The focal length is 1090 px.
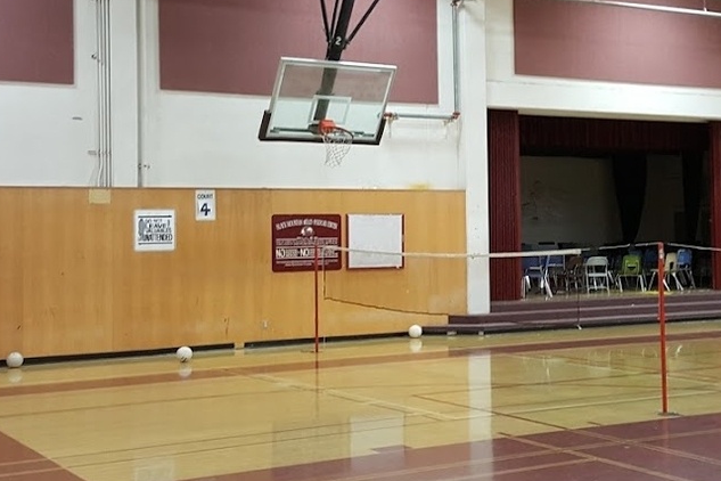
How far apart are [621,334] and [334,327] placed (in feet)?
15.5

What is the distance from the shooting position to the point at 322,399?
11472 mm

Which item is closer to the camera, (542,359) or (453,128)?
(542,359)

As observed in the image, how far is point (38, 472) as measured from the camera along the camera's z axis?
27.1 feet

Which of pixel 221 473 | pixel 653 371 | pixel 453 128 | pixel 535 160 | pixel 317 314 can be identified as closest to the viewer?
pixel 221 473

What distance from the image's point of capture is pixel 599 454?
816 centimetres

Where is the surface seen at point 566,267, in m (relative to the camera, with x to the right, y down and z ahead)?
(4.63, 0.60, 24.31)

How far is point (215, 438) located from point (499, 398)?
3134mm

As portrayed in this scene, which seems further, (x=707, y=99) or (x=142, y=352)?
(x=707, y=99)

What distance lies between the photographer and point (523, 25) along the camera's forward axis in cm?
1929

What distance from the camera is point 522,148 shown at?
24.8 m

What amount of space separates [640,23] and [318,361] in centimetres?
979

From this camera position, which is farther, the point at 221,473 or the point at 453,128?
the point at 453,128

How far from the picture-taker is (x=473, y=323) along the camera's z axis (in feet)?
60.4

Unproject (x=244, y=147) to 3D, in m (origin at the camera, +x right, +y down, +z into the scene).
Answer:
(-1.77, -1.43, 16.91)

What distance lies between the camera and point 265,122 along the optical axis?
15523 mm

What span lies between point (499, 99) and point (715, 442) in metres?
11.4

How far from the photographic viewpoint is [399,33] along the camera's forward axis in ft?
59.4

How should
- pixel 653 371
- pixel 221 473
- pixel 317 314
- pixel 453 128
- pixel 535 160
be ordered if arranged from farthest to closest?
1. pixel 535 160
2. pixel 453 128
3. pixel 317 314
4. pixel 653 371
5. pixel 221 473

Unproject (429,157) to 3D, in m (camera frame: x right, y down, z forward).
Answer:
(1.19, -1.40, 18.51)

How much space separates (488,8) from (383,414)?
34.5 feet

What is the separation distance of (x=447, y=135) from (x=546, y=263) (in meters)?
5.62

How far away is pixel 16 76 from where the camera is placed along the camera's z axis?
1534 centimetres
